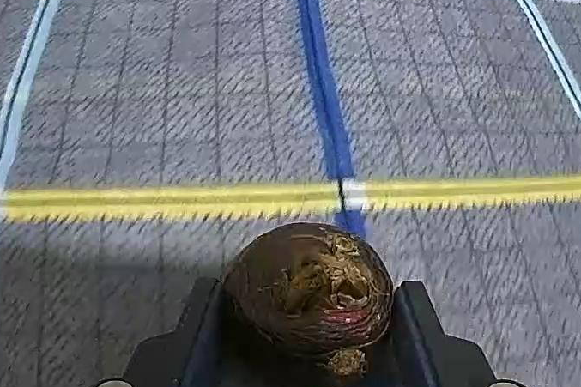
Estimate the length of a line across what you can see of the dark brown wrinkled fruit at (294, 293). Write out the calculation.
Physical size ~ 3.6 cm
Edge pixels: (232, 261), (381, 338)
Size in pixels = sqrt((381 - 232)**2 + (338 - 261)**2) = 168 px
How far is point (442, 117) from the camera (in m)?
0.17
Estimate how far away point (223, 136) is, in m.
0.16
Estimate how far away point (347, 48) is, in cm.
18.6
